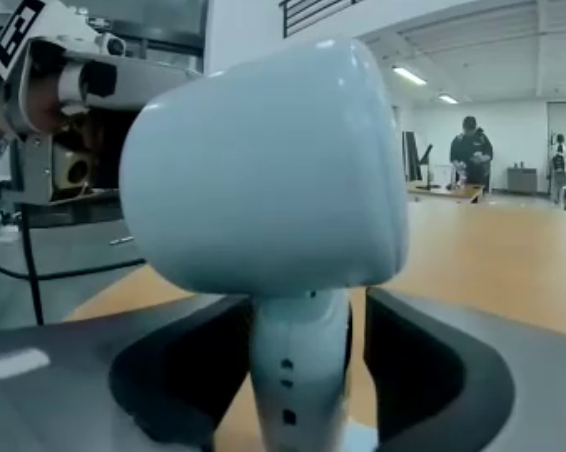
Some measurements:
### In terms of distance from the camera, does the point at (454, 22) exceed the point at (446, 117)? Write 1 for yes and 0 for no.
0

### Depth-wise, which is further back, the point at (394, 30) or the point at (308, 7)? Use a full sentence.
For the point at (394, 30) versus the point at (308, 7), the deeper object is the point at (308, 7).

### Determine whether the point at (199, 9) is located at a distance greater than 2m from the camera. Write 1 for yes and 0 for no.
1

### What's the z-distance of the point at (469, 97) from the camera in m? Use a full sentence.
The z-distance from the camera to the point at (469, 97) is 3.77m.

